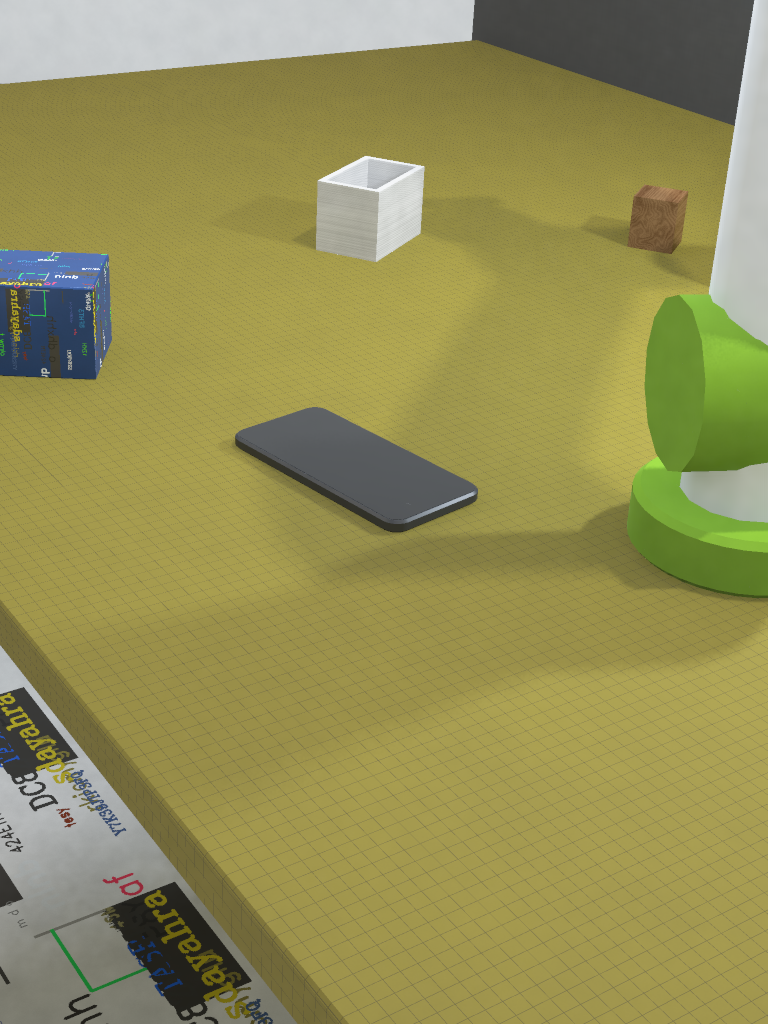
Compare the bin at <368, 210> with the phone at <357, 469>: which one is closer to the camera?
The phone

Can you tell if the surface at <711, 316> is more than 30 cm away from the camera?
Yes

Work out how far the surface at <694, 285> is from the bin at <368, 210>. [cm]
28 cm

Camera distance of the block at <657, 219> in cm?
136 cm

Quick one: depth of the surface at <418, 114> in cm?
176 cm

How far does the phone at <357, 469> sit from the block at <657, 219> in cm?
53 cm

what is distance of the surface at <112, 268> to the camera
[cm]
127 cm

